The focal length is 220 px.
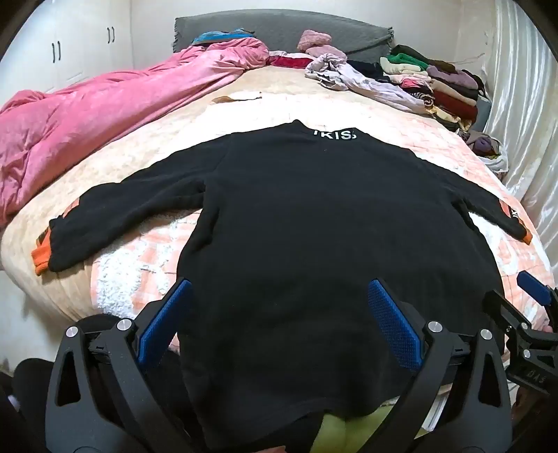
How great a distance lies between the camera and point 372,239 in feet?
0.703

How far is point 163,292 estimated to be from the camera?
0.182m

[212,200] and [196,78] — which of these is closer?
[212,200]

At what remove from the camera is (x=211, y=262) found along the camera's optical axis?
0.185m

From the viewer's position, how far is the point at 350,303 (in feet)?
0.560

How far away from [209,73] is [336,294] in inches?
35.01

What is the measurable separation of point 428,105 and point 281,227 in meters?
1.783

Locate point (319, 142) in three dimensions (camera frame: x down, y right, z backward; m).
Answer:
(-0.139, 0.071, -0.351)

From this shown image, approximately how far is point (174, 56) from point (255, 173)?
1.484 metres

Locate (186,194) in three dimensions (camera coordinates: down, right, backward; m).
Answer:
(-0.032, -0.108, -0.233)

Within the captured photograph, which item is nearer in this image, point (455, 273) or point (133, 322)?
point (133, 322)

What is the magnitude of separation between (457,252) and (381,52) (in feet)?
7.176

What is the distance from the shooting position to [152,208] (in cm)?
21.3

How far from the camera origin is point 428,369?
0.043 metres

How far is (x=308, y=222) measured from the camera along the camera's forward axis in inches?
8.82

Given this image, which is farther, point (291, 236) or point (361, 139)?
point (361, 139)

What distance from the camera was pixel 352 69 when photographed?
2.971 feet
